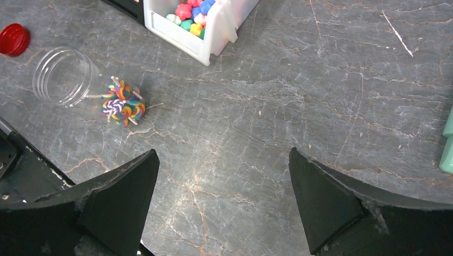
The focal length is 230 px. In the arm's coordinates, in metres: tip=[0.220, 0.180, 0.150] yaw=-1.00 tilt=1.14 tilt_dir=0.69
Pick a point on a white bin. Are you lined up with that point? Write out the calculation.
White bin: pixel (228, 13)
Going straight down, the gripper lands at: (252, 169)
Offset right in the picture ≈ -0.014 m
Offset up in the picture ≈ 0.178 m
Picture right, in the arm's axes = (cos(yaw), sin(yaw)) = (cos(-1.00), sin(-1.00)) = (0.540, -0.841)
Picture up, in the arm's axes = (-sin(yaw), cos(yaw)) = (0.841, 0.540)
Move = offset right × picture right + offset up × picture up = -0.014 × (0.540, -0.841) + 0.178 × (0.841, 0.540) = (0.142, 0.108) m
Goal = tip + move = (0.220, 0.180) + (0.142, 0.108) = (0.362, 0.288) m
Length of the move = √(0.142² + 0.108²) = 0.178 m
Lined up (within 0.02 m)? 0.178 ≥ 0.02, so no
